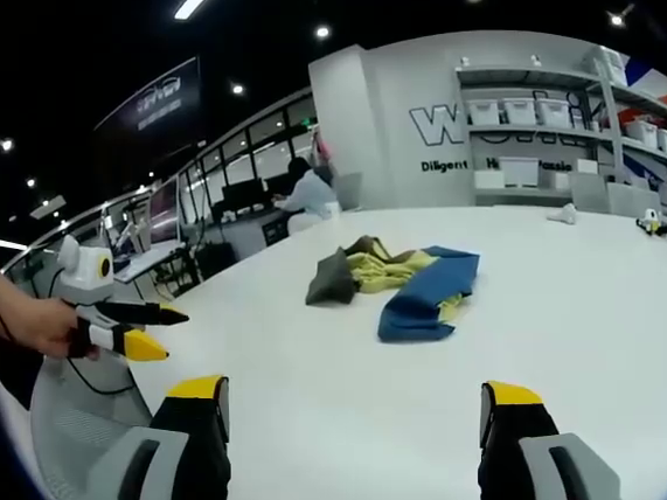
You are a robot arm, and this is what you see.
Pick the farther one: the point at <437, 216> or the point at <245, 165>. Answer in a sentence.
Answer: In terms of distance to the camera, between the point at <437, 216> and the point at <245, 165> the larger belongs to the point at <245, 165>.
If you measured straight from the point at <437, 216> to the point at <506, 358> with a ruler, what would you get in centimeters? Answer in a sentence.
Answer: The estimated distance from the point at <506, 358> to the point at <437, 216> is 75.7 cm.
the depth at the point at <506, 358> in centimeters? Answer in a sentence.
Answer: From the lens, the point at <506, 358> is about 21.1 cm away.
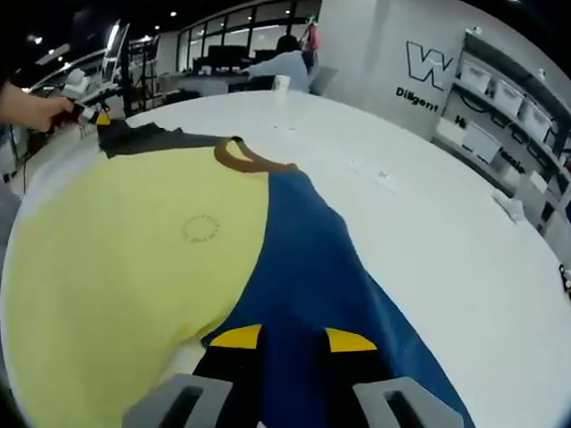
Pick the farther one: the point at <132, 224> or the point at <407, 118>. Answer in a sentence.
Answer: In terms of distance to the camera, between the point at <132, 224> and the point at <407, 118> the larger belongs to the point at <407, 118>.
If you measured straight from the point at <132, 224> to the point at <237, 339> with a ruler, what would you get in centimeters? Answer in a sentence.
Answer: The estimated distance from the point at <237, 339> to the point at <132, 224> is 16.1 cm.
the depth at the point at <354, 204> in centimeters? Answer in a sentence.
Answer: From the lens, the point at <354, 204> is about 23.3 cm away.
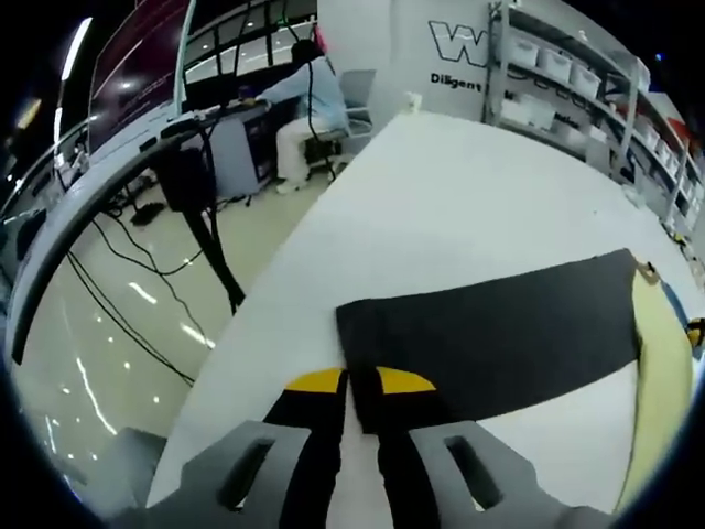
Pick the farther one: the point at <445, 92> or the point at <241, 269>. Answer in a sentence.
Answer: In terms of distance to the camera, between the point at <445, 92> and the point at <241, 269> the larger belongs to the point at <445, 92>.
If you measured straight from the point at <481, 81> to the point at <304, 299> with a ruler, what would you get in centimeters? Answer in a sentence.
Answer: The estimated distance from the point at <304, 299> to the point at <481, 81> is 267.9 cm.
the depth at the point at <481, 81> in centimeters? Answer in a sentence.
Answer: From the lens, the point at <481, 81> is about 157.0 cm away.
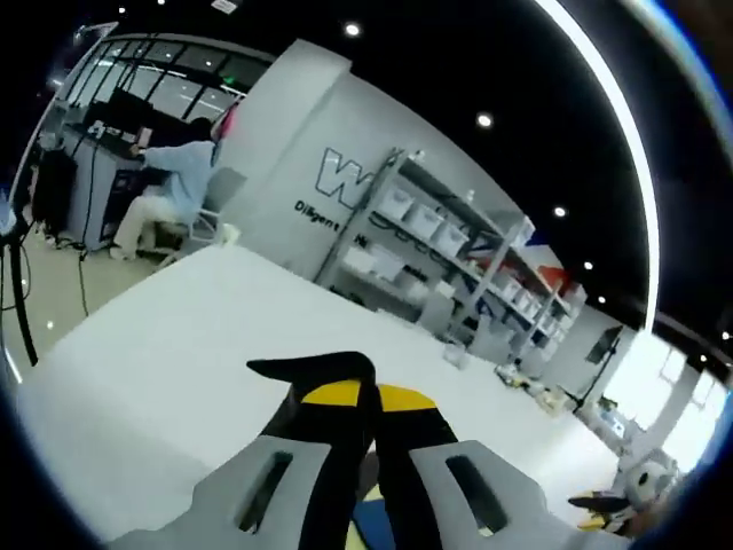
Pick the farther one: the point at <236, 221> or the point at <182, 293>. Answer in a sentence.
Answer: In terms of distance to the camera, between the point at <236, 221> and the point at <182, 293> the larger belongs to the point at <236, 221>.
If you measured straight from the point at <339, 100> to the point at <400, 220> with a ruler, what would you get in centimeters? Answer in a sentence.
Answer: The estimated distance from the point at <400, 220> to the point at <339, 100> is 154.3 cm.
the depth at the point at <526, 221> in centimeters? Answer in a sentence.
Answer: From the lens, the point at <526, 221> is about 254.0 cm away.
